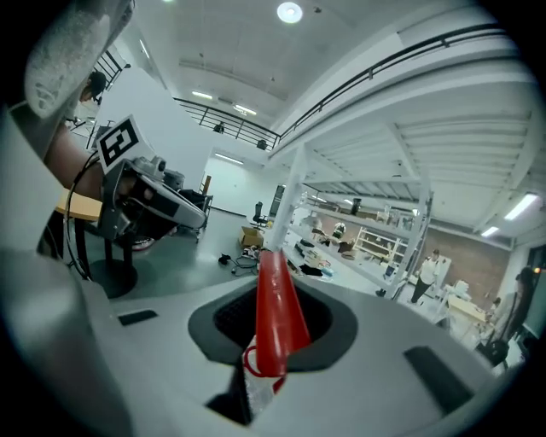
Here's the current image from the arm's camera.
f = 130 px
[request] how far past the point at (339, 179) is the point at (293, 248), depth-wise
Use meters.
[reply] 0.99 metres
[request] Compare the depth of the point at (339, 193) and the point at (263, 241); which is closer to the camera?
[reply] The point at (339, 193)
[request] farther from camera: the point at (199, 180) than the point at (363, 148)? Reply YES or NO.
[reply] YES
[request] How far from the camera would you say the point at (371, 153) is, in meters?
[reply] 2.05 metres
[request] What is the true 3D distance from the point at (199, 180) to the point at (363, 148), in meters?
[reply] 3.61 metres
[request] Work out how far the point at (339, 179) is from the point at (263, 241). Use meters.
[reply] 1.80 metres
